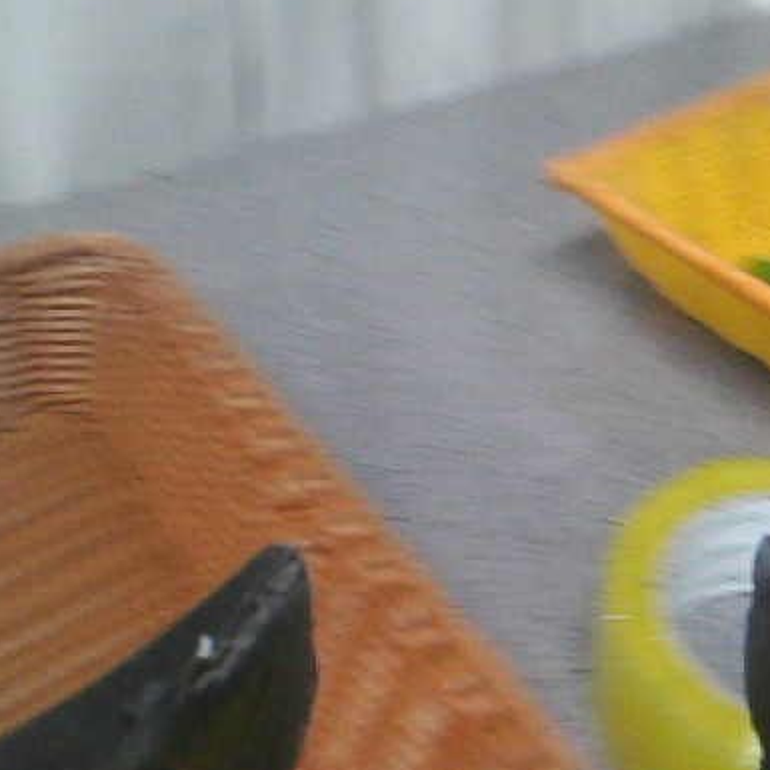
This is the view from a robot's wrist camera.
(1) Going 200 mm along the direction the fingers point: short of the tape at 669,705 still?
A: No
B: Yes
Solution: A
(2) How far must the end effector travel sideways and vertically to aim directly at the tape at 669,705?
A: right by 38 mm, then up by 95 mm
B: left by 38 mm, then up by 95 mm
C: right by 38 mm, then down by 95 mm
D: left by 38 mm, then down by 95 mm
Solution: C
